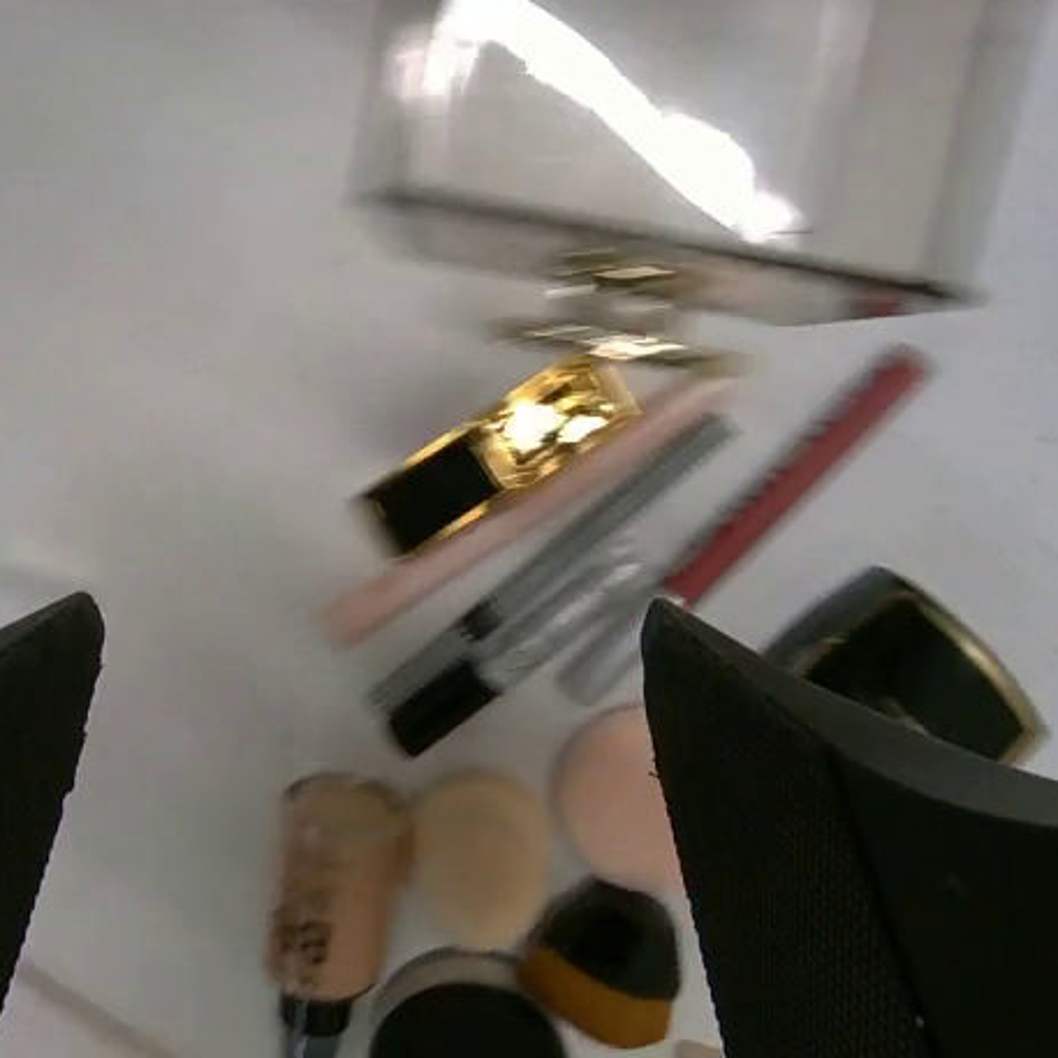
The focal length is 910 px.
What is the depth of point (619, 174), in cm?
24.9
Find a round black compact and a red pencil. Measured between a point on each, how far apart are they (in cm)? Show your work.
Round black compact: at (464, 1024), depth ≈ 25.8 cm
Red pencil: at (799, 475), depth ≈ 25.0 cm
Gap across the image ≈ 18.2 cm
Depth gap = 25.8 - 25.0 = 0.8 cm
Straight-line distance = √(gap across the image² + depth gap²) = √(18.2² + 0.8²) = 18.2 cm
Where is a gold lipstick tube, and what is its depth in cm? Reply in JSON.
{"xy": [498, 454], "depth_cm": 24.0}
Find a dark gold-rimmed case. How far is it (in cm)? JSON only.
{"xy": [904, 667], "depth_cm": 24.5}
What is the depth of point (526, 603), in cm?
26.0
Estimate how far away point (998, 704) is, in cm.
24.5
